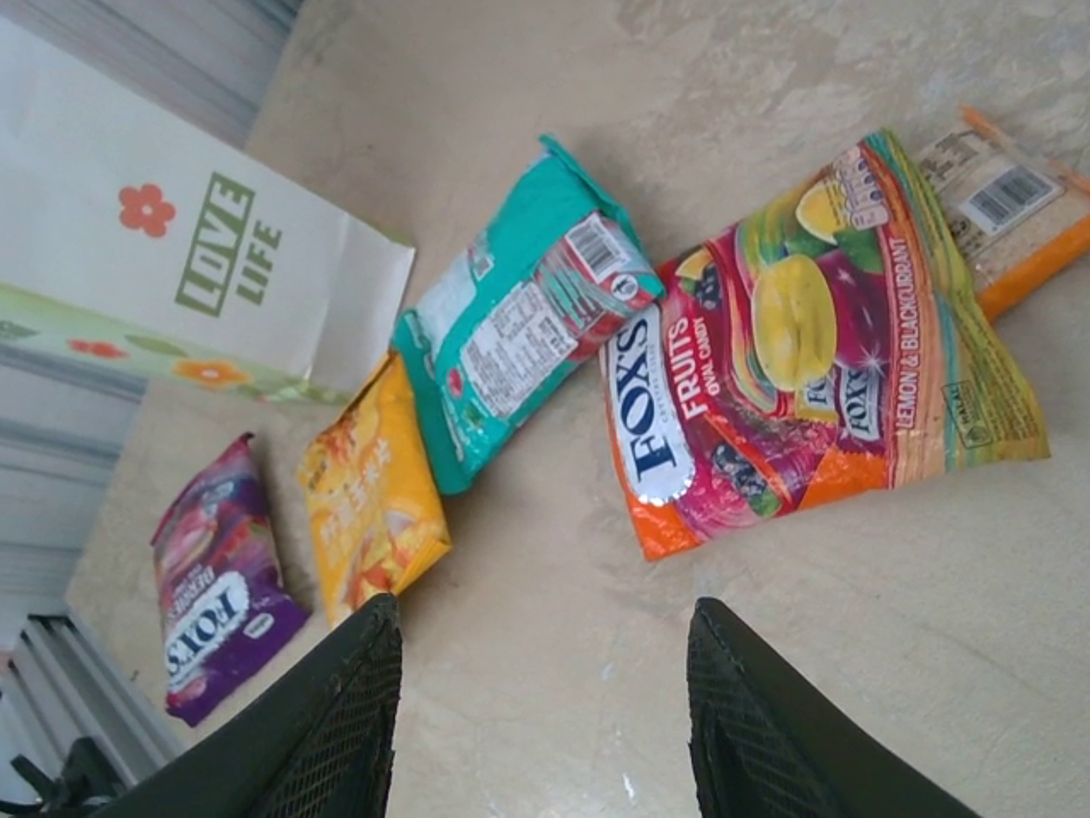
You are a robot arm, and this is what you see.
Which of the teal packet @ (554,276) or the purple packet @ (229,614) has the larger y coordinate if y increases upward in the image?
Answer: the teal packet
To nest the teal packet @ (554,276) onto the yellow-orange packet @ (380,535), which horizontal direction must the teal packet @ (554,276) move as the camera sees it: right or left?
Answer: left
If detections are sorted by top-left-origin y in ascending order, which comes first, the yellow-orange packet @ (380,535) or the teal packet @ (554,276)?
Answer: the teal packet
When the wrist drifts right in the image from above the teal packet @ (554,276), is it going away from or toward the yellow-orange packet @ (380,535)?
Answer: away from
